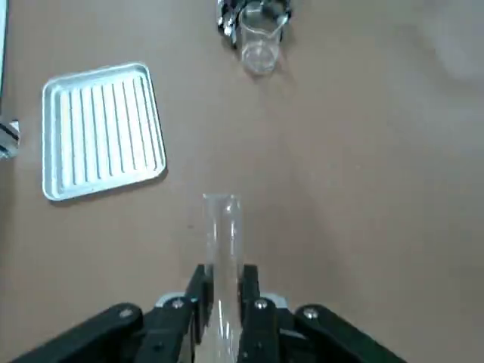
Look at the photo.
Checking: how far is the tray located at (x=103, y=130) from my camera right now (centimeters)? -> 51.8 cm.
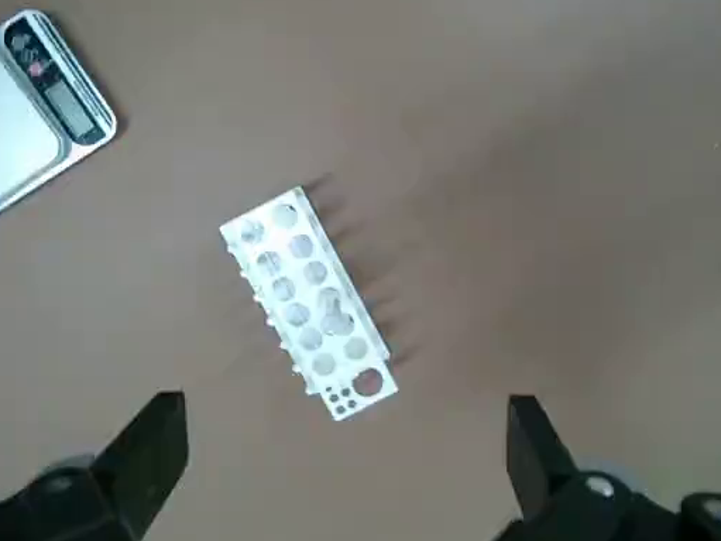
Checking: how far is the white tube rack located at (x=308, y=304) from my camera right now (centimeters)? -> 52.1 cm.
